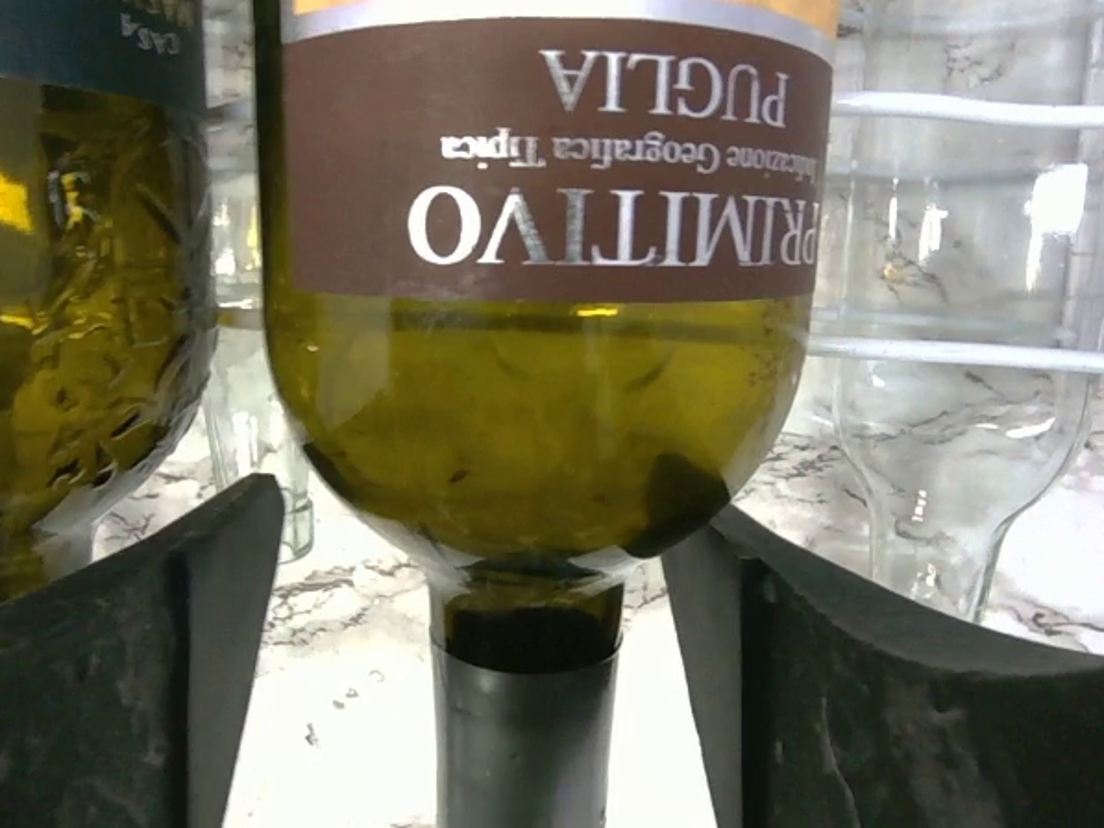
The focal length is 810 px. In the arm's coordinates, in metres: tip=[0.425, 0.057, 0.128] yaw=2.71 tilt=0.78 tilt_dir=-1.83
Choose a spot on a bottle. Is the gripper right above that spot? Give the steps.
Bottle: pixel (544, 102)
Where the gripper would land: (473, 491)
Error right in the image ≈ 0.022 m
Error up in the image ≈ 0.053 m
Image right, in the arm's axes = (cos(yaw), sin(yaw)) = (cos(2.71), sin(2.71)) = (-0.908, 0.418)
Image up, in the arm's axes = (-sin(yaw), cos(yaw)) = (-0.418, -0.908)
Move = error right · image right + error up · image up = 0.022 · (-0.908, 0.418) + 0.053 · (-0.418, -0.908) = (-0.042, -0.039) m
Target = tip + move = (0.425, 0.057) + (-0.042, -0.039) = (0.383, 0.018) m
Length of the move = √((-0.042)² + (-0.039)²) = 0.057 m
Lined up (within 0.02 m)? 0.057 ≥ 0.02, so no
